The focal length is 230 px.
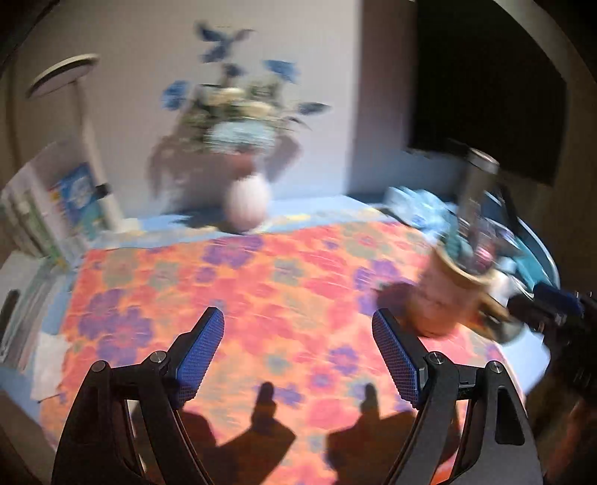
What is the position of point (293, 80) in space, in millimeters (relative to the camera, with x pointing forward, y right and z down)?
(385, -4, -352)

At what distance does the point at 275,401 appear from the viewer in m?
0.21

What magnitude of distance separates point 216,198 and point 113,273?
1.013 feet

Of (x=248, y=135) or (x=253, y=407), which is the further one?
(x=248, y=135)

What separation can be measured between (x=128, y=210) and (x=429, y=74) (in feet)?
2.62

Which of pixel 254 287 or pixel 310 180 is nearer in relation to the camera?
pixel 254 287

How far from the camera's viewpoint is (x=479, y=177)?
1.271 feet

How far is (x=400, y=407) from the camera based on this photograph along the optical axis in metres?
0.20

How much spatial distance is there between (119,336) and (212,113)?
15.90 inches

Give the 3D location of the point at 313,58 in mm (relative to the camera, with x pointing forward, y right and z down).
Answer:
(354, 37, -397)

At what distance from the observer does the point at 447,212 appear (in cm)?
46.3

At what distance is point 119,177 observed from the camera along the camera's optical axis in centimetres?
44.6

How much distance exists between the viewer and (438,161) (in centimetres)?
54.1

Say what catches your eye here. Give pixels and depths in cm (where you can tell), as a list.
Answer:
- tan pot [448, 295]: 21.5 cm
- white lamp [93, 152]

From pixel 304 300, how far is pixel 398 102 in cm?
49.9

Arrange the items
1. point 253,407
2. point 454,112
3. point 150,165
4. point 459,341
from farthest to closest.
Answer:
1. point 150,165
2. point 454,112
3. point 459,341
4. point 253,407

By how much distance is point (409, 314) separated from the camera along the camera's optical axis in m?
0.28

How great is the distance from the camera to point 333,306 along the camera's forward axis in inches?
12.45
